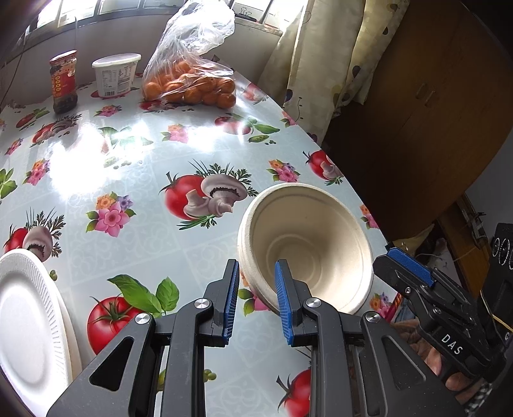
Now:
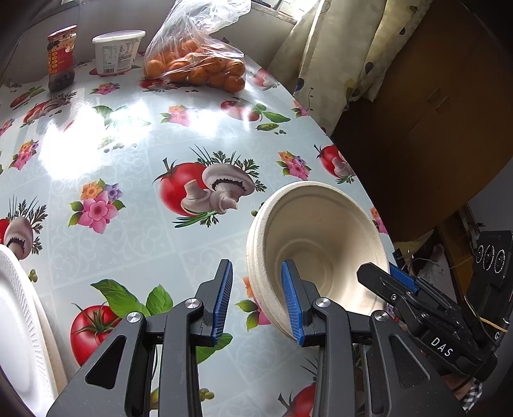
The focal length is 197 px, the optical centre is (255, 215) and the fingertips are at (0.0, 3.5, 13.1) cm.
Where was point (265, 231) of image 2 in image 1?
[252, 224]
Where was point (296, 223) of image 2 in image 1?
[282, 219]
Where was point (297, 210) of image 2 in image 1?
[283, 208]
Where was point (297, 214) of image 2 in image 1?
[282, 211]
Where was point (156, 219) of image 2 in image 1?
[163, 223]
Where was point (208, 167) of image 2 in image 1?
[205, 178]
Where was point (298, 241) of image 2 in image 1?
[287, 236]
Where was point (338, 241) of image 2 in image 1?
[324, 236]
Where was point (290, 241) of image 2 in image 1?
[280, 236]
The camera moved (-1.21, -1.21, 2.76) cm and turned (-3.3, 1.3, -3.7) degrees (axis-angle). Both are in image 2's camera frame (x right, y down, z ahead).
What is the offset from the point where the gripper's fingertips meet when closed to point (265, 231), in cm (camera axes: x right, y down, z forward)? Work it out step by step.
Same point in image 1: (252, 224)
Lens distortion: small
With the camera's turn undone = (252, 224) rotated by (3.3, -1.3, 3.7) degrees = (247, 212)
Parallax in y = 212 - 231 = -19 px
Pixels from centre = 212 - 215 = -3 px
Depth = (focal length * move down - pixels from centre * move ahead) / parallax = (197 * (-1.21) - (-3) * 2.76) / (-19) = (-238.37 - (-8.28)) / (-19) = -230.09 / (-19) = 12.1 cm
Right of the camera = (x - centre x) * depth / focal length = (265 - 255) * 12.1 / 197 = 0.6 cm
Down from the camera = (y - centre y) * depth / focal length = (231 - 215) * 12.1 / 197 = 1.0 cm
Offset = (right, down, depth) - fingertips = (0.6, 1.0, 12.1) - (0.0, 3.5, 13.1) = (0.6, -2.5, -1.0) cm
Between the fingers? no
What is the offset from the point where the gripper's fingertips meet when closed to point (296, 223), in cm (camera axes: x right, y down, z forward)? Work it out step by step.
Same point in image 1: (282, 219)
Lens distortion: small
With the camera's turn undone = (282, 219) rotated by (3.3, -1.3, 3.7) degrees = (278, 209)
Parallax in x = 278 - 296 = -18 px
Pixels from centre = 278 - 255 = 23 px
Depth = (focal length * move right - pixels from centre * move ahead) / parallax = (197 * (-1.21) - 23 * 2.76) / (-18) = (-238.37 - 63.48) / (-18) = -301.85 / (-18) = 16.8 cm
Right of the camera = (x - centre x) * depth / focal length = (296 - 255) * 16.8 / 197 = 3.5 cm
Down from the camera = (y - centre y) * depth / focal length = (223 - 215) * 16.8 / 197 = 0.7 cm
Offset = (right, down, depth) - fingertips = (3.5, 0.7, 16.8) - (0.0, 3.5, 13.1) = (3.5, -2.8, 3.7) cm
Between the fingers? no
